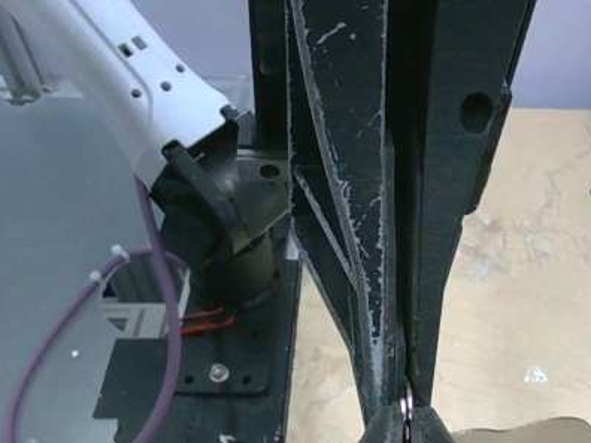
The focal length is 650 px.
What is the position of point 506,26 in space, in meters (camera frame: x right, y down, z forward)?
(0.046, -0.042, 0.138)

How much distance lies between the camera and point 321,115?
5.52 inches

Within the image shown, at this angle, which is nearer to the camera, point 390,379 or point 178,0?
point 390,379

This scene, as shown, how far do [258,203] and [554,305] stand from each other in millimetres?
251

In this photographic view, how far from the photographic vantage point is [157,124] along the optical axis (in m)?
0.42

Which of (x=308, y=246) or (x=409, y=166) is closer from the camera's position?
(x=409, y=166)

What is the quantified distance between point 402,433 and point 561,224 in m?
0.50

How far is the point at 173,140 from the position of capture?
415mm

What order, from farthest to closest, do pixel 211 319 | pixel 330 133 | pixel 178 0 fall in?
pixel 178 0
pixel 211 319
pixel 330 133

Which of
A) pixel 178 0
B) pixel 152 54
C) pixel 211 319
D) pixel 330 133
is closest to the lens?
pixel 330 133

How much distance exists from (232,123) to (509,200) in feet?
0.93

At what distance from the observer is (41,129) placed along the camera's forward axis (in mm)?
704

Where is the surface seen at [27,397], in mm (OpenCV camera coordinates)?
(-183, 123, 479)

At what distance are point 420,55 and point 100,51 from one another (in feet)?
1.03

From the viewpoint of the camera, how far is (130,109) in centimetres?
41.8

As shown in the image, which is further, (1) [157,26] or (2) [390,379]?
(1) [157,26]

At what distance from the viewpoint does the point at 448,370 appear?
46.2cm

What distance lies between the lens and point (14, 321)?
0.53 meters

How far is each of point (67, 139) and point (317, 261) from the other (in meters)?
0.55

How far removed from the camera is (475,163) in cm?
14.9

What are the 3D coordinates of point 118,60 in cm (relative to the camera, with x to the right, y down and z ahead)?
(-10.2, -9.4, 42.0)

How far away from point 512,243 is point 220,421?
11.16 inches

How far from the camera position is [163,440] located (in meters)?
0.44
